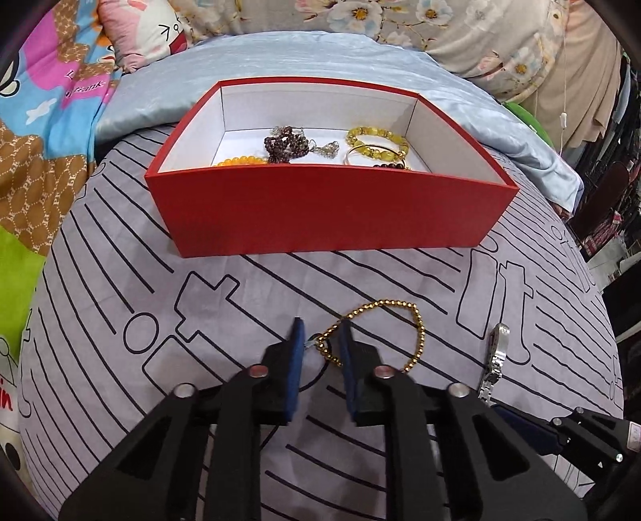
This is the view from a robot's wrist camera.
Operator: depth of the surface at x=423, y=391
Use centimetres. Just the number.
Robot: 7.2
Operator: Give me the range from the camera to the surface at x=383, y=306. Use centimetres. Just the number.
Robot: 14.0
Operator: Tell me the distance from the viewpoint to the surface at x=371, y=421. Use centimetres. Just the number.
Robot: 6.7
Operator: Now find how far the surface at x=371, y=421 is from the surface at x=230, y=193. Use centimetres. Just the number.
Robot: 11.1
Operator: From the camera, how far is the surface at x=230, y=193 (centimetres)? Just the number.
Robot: 10.8
